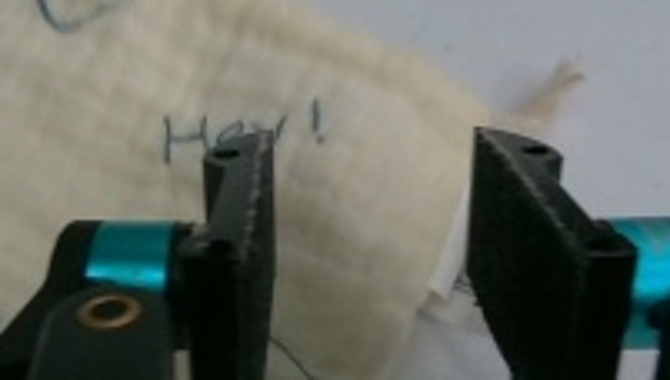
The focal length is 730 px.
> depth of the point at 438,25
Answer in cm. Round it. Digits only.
17
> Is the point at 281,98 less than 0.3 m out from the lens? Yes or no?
yes
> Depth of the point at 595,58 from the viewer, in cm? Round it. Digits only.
17
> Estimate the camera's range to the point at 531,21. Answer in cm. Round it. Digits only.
17
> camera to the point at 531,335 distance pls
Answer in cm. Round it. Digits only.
8
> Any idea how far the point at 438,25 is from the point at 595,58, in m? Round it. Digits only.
0.04
